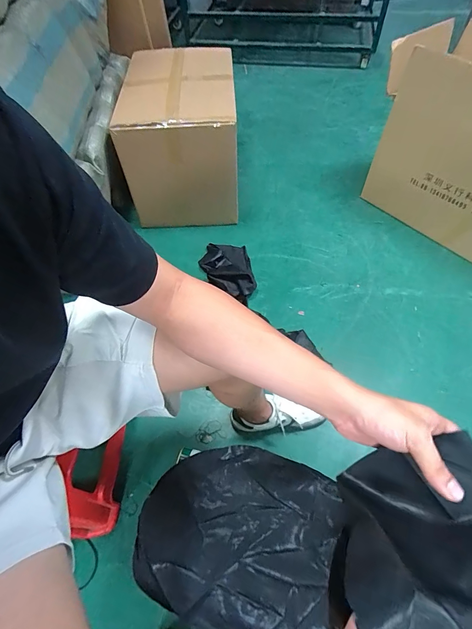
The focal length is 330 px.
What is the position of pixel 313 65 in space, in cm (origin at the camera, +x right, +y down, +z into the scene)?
(47.7, -154.4, 201.3)

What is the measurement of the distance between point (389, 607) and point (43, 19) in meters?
1.42

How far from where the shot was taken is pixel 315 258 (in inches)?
48.10

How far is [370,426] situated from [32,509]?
44.8cm

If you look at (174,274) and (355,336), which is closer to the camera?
(174,274)

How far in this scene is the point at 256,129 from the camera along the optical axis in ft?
5.65

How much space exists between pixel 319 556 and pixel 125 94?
148.9cm

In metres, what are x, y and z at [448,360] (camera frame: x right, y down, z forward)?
(0.646, 0.139, 0.990)

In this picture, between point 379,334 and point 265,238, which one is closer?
point 379,334

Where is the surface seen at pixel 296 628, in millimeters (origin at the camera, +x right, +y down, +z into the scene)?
(92, 475, 491)

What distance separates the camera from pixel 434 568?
0.29 meters

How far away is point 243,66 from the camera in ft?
6.67

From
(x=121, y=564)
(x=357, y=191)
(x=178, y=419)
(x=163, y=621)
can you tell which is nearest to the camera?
(x=163, y=621)

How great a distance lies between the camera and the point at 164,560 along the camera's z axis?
0.55 metres

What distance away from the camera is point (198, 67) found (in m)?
1.20

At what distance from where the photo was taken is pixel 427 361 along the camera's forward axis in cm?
99.0

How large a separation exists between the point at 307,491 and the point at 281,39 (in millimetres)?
2466

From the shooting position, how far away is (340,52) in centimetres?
196.6

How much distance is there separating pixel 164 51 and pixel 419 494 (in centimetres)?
161.6

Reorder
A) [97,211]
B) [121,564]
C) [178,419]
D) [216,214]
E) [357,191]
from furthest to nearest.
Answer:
[357,191], [216,214], [178,419], [121,564], [97,211]

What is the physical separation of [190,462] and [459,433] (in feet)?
1.52

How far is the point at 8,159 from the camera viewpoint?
225mm

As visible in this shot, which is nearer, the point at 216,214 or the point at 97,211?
the point at 97,211
